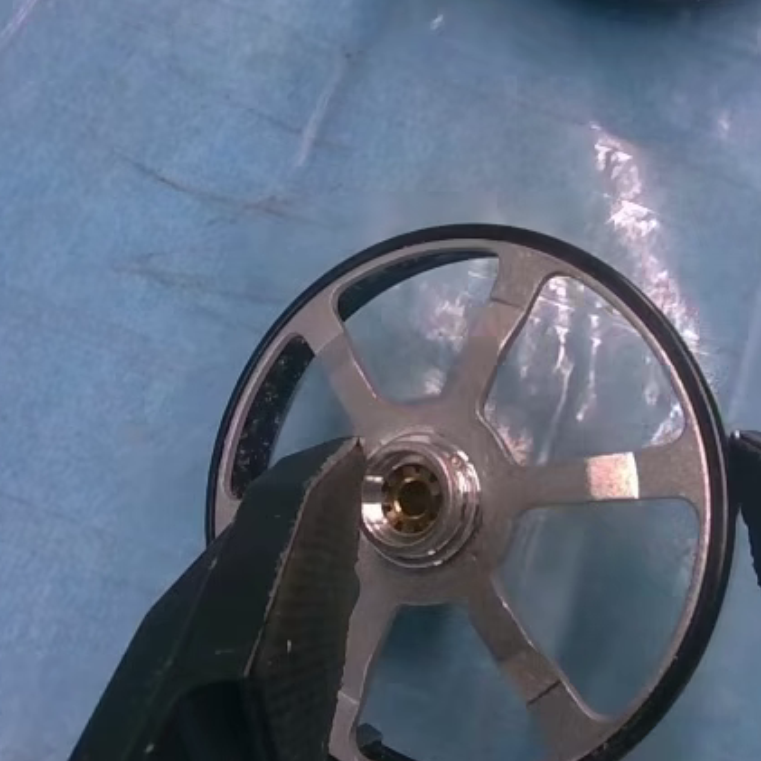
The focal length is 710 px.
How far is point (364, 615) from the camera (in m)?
0.110
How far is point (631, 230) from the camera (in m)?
0.153
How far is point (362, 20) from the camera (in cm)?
16.0
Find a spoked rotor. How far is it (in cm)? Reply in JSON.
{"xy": [472, 512], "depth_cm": 10.3}
